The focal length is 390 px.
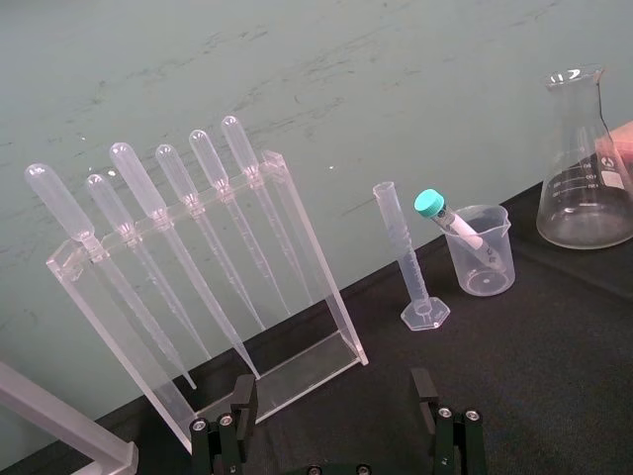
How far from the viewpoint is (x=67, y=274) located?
245 mm

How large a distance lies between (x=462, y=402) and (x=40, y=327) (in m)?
0.595

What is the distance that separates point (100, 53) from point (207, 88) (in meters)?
0.134

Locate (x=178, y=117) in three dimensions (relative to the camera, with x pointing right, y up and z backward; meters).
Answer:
(-0.196, 0.167, -0.543)

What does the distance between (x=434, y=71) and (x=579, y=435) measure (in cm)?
57.6

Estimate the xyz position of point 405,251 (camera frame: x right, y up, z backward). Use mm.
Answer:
(64, -11, -298)

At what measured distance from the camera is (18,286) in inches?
21.33

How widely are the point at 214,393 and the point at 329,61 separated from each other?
0.476m

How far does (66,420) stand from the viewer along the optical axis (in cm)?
28.8

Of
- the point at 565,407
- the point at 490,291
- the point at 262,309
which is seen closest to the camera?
the point at 565,407

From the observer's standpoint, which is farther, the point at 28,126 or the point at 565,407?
the point at 28,126

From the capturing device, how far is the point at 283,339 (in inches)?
14.82

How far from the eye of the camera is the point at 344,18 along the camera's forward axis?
57.0 cm

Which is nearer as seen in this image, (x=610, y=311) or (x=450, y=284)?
(x=610, y=311)

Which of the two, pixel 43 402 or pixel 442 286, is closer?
pixel 43 402

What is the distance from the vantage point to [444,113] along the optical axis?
2.187 ft

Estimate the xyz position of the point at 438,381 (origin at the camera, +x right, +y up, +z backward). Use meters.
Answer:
(0.082, -0.099, -0.270)

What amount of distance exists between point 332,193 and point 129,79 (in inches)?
13.10

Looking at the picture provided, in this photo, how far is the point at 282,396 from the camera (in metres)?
0.314

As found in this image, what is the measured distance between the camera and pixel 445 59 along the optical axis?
25.08 inches

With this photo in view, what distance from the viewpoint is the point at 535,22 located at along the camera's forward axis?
66.2 cm

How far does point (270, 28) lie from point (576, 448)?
564 millimetres

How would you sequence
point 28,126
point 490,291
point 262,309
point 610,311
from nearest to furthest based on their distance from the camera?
point 610,311, point 490,291, point 28,126, point 262,309
